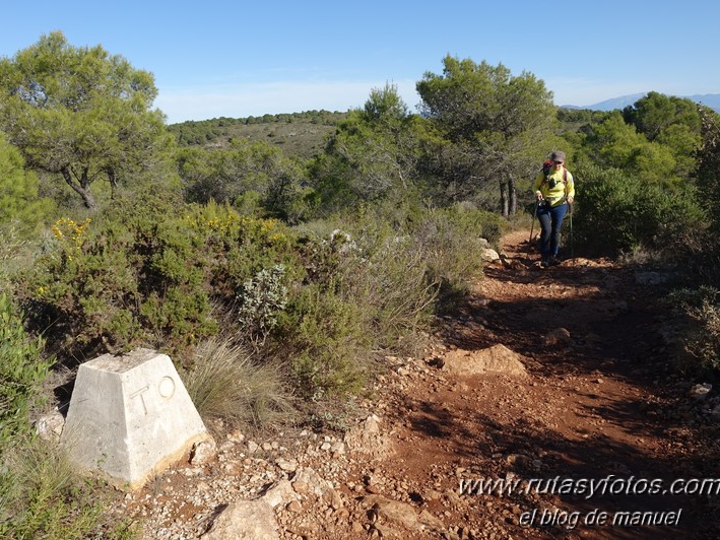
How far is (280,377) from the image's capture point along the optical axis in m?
4.21

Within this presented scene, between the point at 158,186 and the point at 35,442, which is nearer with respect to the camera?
the point at 35,442

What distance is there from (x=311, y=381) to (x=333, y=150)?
17.4m

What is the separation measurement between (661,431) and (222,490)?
10.8ft

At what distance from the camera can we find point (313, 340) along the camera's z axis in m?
4.15

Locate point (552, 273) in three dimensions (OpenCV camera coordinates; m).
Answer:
(3.46, 0.06, 9.17)

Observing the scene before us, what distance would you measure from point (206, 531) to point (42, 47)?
20271 mm

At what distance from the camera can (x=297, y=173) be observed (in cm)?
2318

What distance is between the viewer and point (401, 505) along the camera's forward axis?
3.04 m

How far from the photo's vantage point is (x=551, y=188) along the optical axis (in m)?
7.45

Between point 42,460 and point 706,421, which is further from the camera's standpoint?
point 706,421

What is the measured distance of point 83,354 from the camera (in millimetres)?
3896

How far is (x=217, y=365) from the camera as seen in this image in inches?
156

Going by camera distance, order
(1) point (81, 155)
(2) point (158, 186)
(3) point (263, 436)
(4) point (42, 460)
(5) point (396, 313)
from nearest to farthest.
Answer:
(4) point (42, 460), (3) point (263, 436), (5) point (396, 313), (2) point (158, 186), (1) point (81, 155)

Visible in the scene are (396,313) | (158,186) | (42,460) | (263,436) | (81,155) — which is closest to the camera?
(42,460)

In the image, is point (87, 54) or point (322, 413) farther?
point (87, 54)

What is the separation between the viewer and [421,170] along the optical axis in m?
19.4

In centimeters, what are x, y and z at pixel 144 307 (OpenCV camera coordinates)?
(-159, 27, 367)

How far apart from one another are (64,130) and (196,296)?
15.3m

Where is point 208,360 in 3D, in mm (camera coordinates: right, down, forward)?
(-1212, 728, 3995)

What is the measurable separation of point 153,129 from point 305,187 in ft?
23.3

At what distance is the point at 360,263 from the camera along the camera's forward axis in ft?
17.1

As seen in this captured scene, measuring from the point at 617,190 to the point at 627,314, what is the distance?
514 cm
